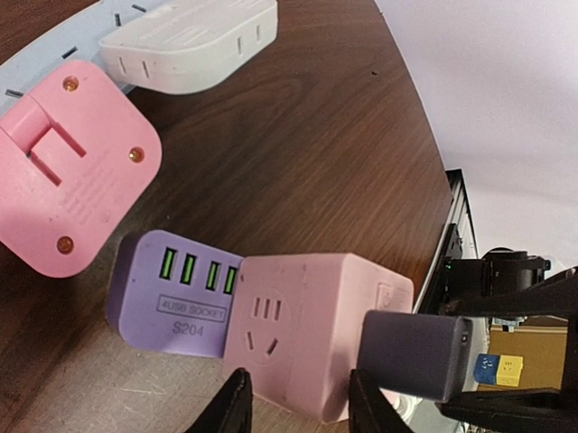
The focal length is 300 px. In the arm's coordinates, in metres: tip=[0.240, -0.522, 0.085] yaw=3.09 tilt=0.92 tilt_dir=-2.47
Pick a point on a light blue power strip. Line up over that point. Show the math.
Light blue power strip: at (73, 41)
Spot straight below the gripper: (299, 383)
Error right in the image ≈ -0.085 m
Error up in the image ≈ 0.125 m
Image right, in the arm's axes = (cos(yaw), sin(yaw)) = (cos(3.09), sin(3.09)) = (-0.999, 0.052)
Image up, in the arm's axes = (-sin(yaw), cos(yaw)) = (-0.052, -0.999)
Move = error right · image right + error up · image up = -0.085 · (-0.999, 0.052) + 0.125 · (-0.052, -0.999) = (0.078, -0.129) m
Target = tip + move = (0.240, -0.522) + (0.078, -0.129) = (0.318, -0.651) m
Distance to move = √(0.078² + (-0.129)²) = 0.151 m
Already lined up (within 0.02 m)? 0.151 ≥ 0.02, so no
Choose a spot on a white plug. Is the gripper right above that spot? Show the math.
White plug: at (185, 45)
Spot straight below the gripper: (299, 383)
Error right in the image ≈ -0.046 m
Error up in the image ≈ 0.105 m
Image right, in the arm's axes = (cos(yaw), sin(yaw)) = (cos(3.09), sin(3.09)) = (-0.999, 0.052)
Image up, in the arm's axes = (-sin(yaw), cos(yaw)) = (-0.052, -0.999)
Move = error right · image right + error up · image up = -0.046 · (-0.999, 0.052) + 0.105 · (-0.052, -0.999) = (0.040, -0.107) m
Target = tip + move = (0.240, -0.522) + (0.040, -0.107) = (0.280, -0.629) m
Distance to move = √(0.040² + (-0.107)²) = 0.114 m
Lined up (within 0.02 m)? 0.114 ≥ 0.02, so no
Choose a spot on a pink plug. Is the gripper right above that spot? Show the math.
Pink plug: at (81, 152)
Spot straight below the gripper: (299, 383)
Error right in the image ≈ -0.067 m
Error up in the image ≈ 0.074 m
Image right, in the arm's axes = (cos(yaw), sin(yaw)) = (cos(3.09), sin(3.09)) = (-0.999, 0.052)
Image up, in the arm's axes = (-sin(yaw), cos(yaw)) = (-0.052, -0.999)
Move = error right · image right + error up · image up = -0.067 · (-0.999, 0.052) + 0.074 · (-0.052, -0.999) = (0.063, -0.077) m
Target = tip + move = (0.240, -0.522) + (0.063, -0.077) = (0.303, -0.599) m
Distance to move = √(0.063² + (-0.077)²) = 0.099 m
Lined up (within 0.02 m)? 0.099 ≥ 0.02, so no
